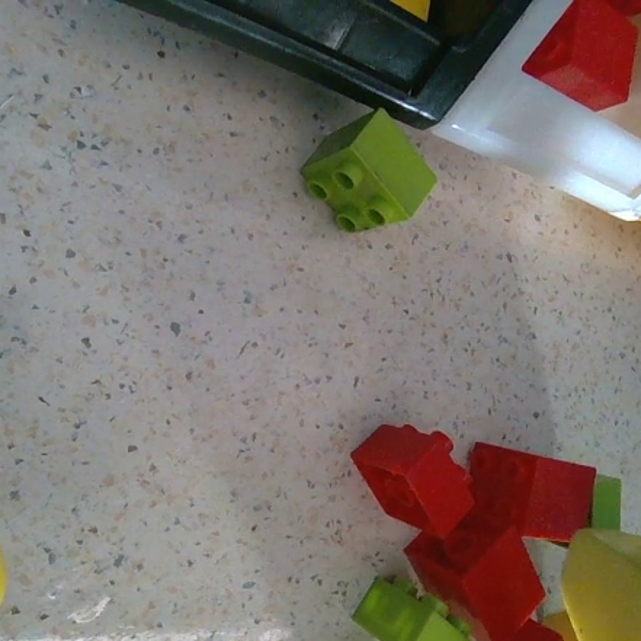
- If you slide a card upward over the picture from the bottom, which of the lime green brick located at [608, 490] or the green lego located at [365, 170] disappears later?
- The green lego
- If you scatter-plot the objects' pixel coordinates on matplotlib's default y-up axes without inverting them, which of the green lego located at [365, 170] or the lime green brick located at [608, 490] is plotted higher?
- The lime green brick
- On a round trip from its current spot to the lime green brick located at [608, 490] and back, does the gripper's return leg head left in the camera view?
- Yes
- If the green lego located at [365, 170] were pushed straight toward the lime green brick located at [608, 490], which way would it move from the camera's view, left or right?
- Right
